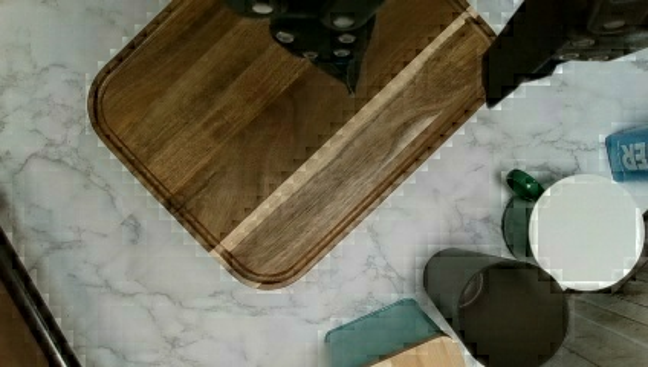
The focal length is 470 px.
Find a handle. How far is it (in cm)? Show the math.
Position in the image: (523, 184)
Opposite edges: (508, 172), (539, 198)
Size in the image = √((539 − 508)² + (198 − 172)²) = 40 px
Actual size ≈ 3.9 cm
Distance from the camera = focal length × actual size / size in the image = 470 × 3.9 / 40 = 45.8 cm
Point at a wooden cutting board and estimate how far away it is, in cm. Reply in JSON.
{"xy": [268, 156], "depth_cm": 51.8}
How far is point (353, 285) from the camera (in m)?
0.534
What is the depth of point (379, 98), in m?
0.522
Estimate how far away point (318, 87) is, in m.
0.520
